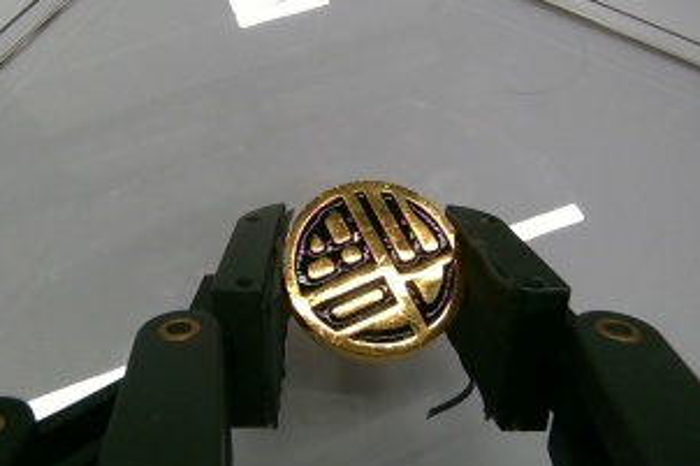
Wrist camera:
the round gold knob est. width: 28mm
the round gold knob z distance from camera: 78mm
